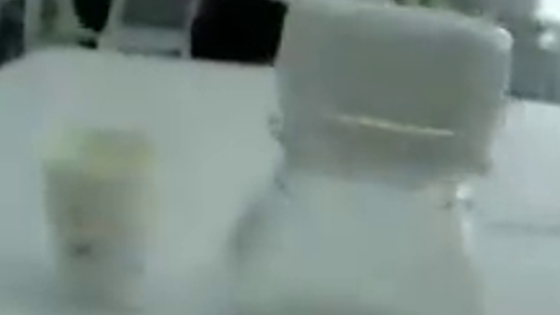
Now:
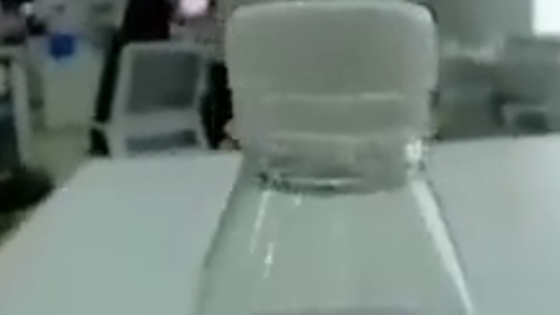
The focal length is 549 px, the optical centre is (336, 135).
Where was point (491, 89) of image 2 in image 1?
hidden
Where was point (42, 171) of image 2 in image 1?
hidden
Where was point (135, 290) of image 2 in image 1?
[19, 119]
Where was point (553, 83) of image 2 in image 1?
[529, 64]
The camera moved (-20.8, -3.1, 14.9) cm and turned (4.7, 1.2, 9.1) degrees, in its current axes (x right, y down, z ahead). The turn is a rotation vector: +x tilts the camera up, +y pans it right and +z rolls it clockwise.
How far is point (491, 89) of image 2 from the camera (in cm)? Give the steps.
In image 1: hidden, so can't triangulate
Depth by eye ≈ 295.8 cm
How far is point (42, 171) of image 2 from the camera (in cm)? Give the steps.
In image 1: hidden, so can't triangulate
Depth by eye ≈ 302.7 cm
